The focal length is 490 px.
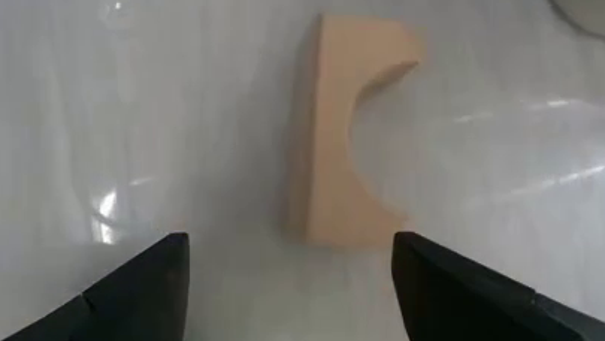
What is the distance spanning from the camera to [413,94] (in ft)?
0.56

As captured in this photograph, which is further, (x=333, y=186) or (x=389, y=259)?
(x=389, y=259)

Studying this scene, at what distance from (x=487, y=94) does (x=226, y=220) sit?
100 mm

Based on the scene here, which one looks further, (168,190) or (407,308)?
(168,190)

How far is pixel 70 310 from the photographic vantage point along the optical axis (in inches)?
2.64

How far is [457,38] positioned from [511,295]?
0.388ft

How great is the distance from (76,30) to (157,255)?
0.10 meters

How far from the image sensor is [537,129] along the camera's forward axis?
17.9 centimetres

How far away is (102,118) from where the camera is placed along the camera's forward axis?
14.7 centimetres

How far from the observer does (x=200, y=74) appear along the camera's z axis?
0.16 metres

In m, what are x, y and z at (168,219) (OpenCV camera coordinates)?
(-0.042, 0.015, 0.149)

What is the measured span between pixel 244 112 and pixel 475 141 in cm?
8.0

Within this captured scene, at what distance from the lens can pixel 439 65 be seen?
173 millimetres

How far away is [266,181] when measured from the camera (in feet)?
0.51

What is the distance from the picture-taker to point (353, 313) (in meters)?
0.16

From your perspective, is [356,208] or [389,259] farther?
[389,259]

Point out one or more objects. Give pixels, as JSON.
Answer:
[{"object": "notched tan block", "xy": [350, 130]}]

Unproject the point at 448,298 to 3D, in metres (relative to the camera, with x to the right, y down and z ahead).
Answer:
(0.025, 0.022, 0.086)
